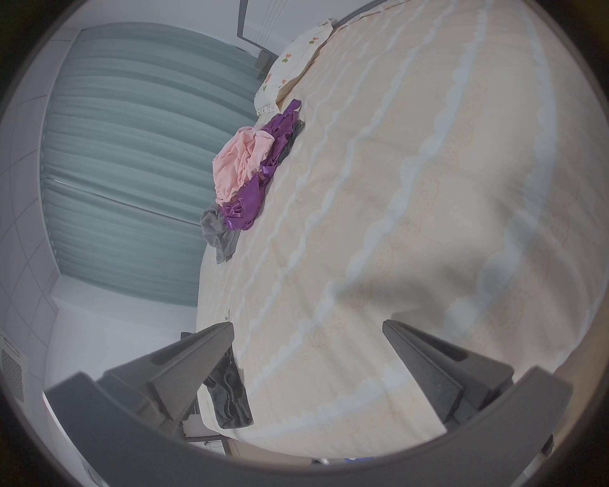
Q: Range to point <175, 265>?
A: It's 180.1 centimetres away.
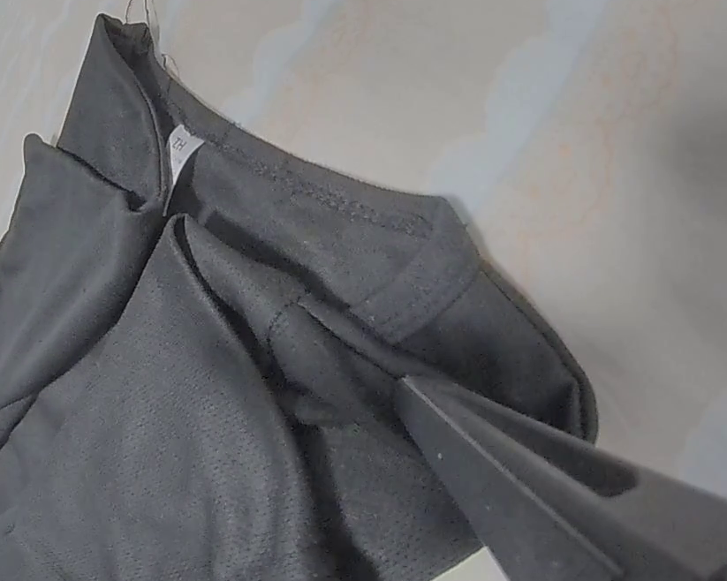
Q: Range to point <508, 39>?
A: It's 10.4 centimetres away.
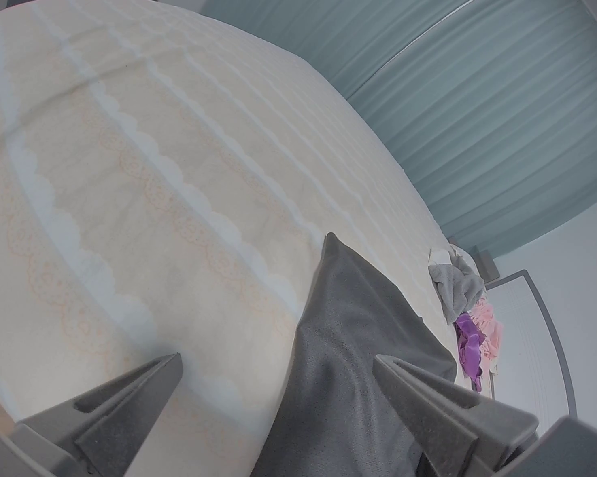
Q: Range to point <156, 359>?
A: It's 6.4 centimetres away.
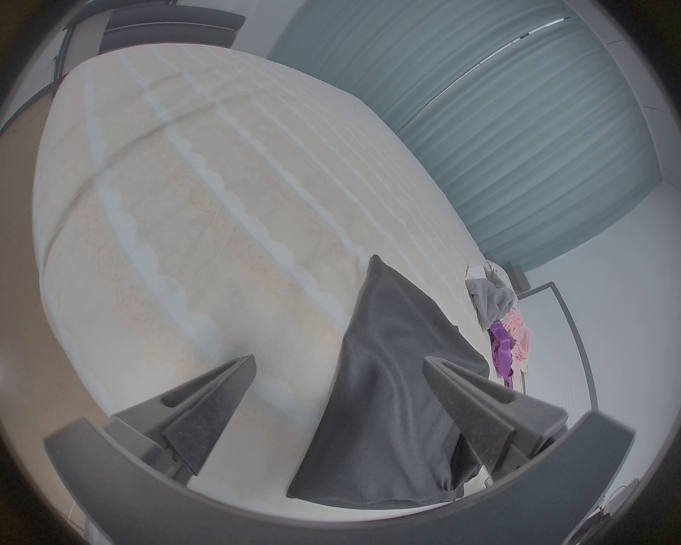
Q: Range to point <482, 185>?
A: It's 113.8 centimetres away.
